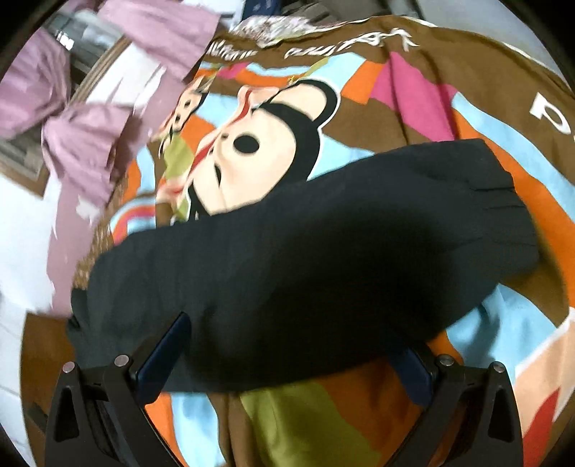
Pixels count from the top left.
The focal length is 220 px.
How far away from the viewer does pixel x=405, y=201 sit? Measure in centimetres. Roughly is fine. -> ~11 cm.
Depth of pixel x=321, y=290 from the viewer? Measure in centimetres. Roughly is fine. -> ~12 cm.
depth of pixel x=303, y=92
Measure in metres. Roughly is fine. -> ~0.26 m.
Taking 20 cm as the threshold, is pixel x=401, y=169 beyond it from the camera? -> No.
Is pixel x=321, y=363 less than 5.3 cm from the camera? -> No.
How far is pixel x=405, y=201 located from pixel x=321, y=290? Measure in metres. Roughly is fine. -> ~0.07 m.
